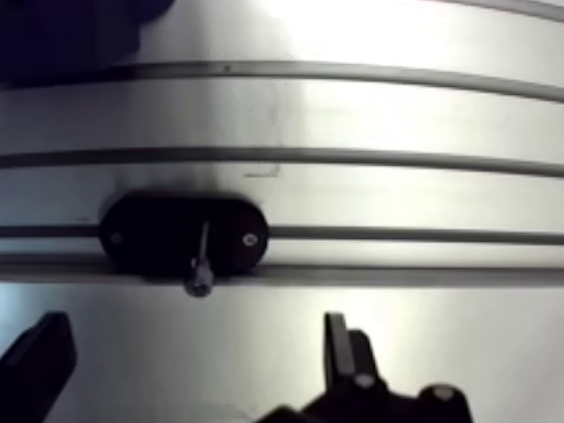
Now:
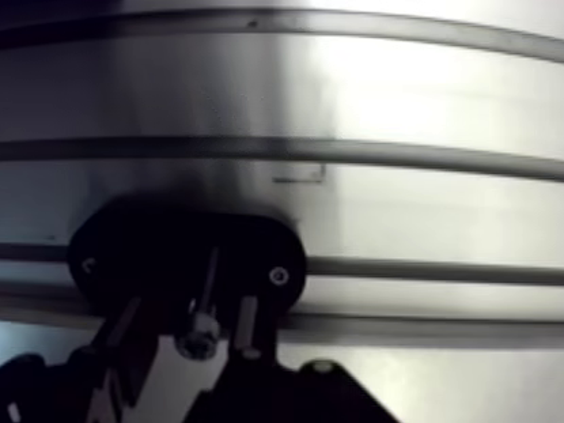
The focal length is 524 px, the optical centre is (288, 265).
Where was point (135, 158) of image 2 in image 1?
[147, 162]
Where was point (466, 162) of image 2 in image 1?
[378, 158]
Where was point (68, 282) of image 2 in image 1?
[99, 251]
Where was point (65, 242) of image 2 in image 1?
[97, 222]
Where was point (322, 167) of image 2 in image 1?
[277, 166]
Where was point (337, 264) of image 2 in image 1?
[289, 230]
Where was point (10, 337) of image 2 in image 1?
[53, 295]
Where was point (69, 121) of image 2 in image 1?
[98, 138]
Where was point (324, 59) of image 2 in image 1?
[278, 93]
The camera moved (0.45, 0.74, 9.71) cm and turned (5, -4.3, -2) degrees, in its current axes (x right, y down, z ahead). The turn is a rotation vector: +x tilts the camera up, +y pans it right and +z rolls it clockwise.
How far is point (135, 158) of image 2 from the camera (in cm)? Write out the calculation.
Match in image 1: (147, 162)
Lens distortion: too large to triangulate
Depth by eye ≈ 20.2 cm
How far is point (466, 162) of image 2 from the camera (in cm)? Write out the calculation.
Match in image 1: (378, 158)
Lens distortion: too large to triangulate
Depth by eye ≈ 19.8 cm
